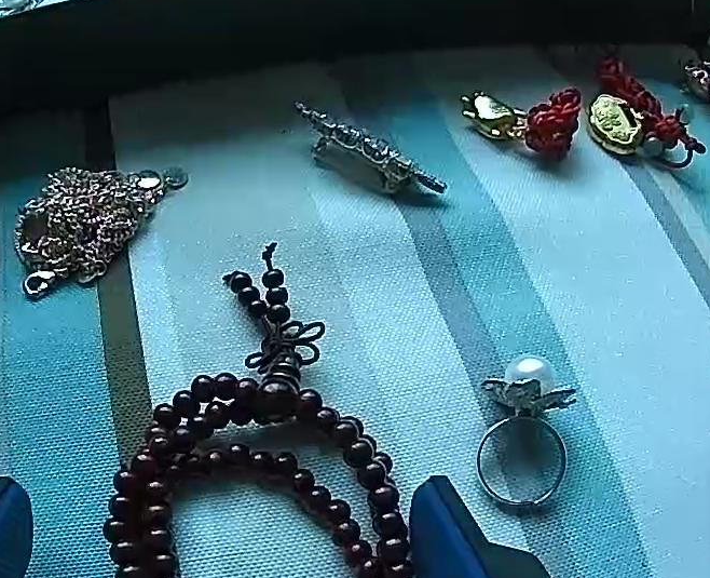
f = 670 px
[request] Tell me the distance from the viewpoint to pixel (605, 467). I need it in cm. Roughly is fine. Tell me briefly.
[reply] Approximately 13 cm.
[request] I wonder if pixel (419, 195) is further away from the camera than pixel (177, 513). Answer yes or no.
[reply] yes
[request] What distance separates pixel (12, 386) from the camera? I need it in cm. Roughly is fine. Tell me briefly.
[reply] It's 13 cm away.
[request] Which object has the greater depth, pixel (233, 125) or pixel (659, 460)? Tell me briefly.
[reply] Pixel (233, 125) is more distant.
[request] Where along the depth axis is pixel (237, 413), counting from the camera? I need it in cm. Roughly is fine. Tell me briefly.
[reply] Pixel (237, 413) sits about 13 cm away.
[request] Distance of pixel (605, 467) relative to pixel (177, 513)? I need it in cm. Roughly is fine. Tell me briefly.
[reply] My estimate is 9 cm.
